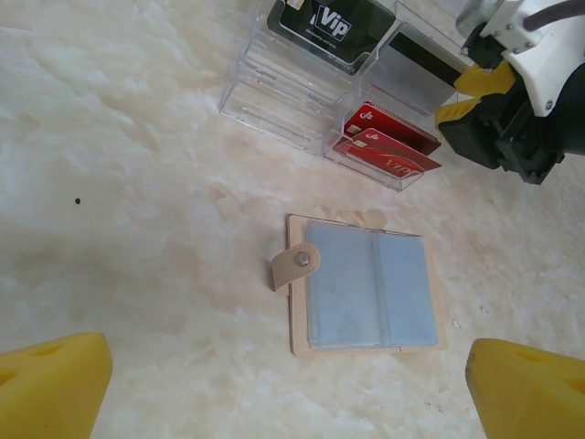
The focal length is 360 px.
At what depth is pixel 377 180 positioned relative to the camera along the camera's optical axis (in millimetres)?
353

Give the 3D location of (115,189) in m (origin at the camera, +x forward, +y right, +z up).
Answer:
(0.224, -0.107, 0.021)

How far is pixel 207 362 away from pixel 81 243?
0.102 metres

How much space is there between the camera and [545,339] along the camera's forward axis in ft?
1.341

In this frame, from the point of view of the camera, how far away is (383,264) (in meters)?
0.305

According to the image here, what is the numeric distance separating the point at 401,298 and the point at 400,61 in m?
0.200

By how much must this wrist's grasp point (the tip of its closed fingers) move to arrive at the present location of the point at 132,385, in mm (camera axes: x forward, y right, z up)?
(100, -84, -54)

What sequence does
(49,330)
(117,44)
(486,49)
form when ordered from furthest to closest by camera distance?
(117,44) > (486,49) > (49,330)

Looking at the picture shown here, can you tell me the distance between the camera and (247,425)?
0.710 ft

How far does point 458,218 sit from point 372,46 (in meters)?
0.216

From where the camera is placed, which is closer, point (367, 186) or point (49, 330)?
point (49, 330)

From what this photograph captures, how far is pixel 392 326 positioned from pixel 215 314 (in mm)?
146

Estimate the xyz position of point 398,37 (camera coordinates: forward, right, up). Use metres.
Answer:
(0.287, 0.091, 0.149)

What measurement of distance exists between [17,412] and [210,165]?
21.5cm

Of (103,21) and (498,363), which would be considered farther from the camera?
(103,21)

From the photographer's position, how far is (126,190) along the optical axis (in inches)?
8.96

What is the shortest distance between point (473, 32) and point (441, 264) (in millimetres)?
222

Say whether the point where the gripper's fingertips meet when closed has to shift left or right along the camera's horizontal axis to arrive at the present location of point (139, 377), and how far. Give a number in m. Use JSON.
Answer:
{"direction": "left", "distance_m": 0.082}

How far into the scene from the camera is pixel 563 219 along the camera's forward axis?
21.36 inches

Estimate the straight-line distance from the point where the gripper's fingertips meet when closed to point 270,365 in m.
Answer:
0.155

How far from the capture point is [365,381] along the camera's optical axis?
26.9cm

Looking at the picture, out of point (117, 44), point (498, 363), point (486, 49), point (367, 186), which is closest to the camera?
point (498, 363)

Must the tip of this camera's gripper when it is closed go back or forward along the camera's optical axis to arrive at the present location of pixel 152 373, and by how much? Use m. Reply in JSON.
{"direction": "forward", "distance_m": 0.107}

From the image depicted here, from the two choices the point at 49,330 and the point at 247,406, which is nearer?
the point at 49,330

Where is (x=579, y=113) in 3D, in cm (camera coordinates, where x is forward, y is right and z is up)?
(21.4, 17.7, 6.6)

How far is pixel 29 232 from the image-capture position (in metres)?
0.193

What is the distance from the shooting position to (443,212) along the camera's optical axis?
392 millimetres
